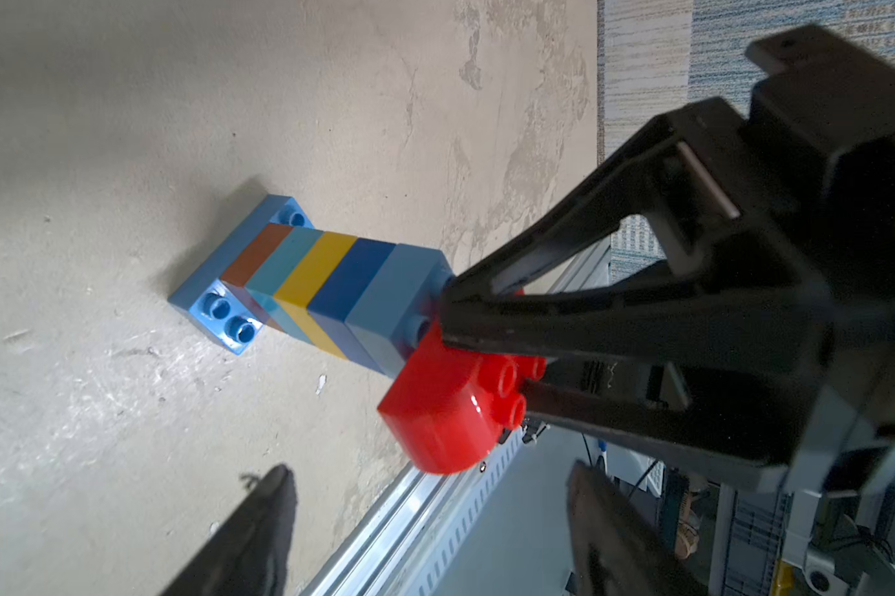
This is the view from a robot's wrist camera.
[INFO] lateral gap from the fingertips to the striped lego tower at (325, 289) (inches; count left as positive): 1.6
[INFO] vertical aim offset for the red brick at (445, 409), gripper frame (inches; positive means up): 0.2
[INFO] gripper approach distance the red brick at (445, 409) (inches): 0.6
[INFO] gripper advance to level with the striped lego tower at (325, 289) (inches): 2.6
